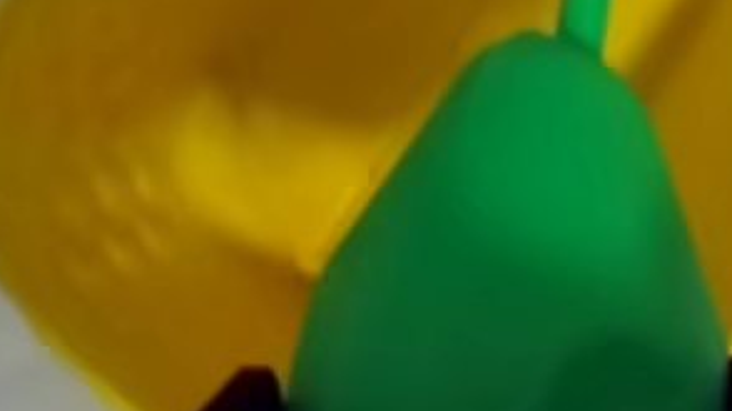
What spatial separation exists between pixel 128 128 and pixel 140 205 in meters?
0.025

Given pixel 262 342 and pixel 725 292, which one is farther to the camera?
pixel 262 342

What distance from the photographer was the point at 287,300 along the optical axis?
0.314 metres

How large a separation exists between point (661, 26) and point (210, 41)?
15.1 centimetres

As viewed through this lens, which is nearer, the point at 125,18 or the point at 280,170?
the point at 125,18

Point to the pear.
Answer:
[511, 270]

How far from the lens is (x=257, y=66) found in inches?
12.51

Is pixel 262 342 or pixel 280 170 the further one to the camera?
pixel 280 170

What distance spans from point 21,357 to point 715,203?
24.3 cm

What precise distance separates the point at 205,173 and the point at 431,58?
0.085 metres

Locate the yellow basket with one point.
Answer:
(63, 108)

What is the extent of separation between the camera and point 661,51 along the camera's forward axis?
0.312 meters

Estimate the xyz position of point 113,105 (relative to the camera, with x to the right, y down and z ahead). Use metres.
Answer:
(-0.076, -0.029, 0.281)

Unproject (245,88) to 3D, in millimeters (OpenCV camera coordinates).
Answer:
(-40, -39, 318)

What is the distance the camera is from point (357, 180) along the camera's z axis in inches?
12.75

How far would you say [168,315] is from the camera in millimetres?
259

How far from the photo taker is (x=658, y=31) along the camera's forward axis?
0.313 m

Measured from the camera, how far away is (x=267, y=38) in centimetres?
31.6

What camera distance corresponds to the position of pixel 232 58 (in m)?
0.316
